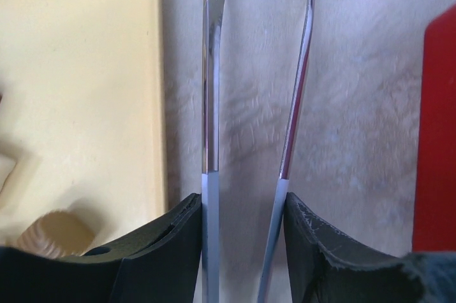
1. Which way across the photo must the white block at 0,164 be dragged so that it reaches the yellow tray at 73,59? Answer right or left.
Right
2. To get to the white block at 0,164, what vertical direction in the photo does the yellow tray at 73,59 need to move in?
Down
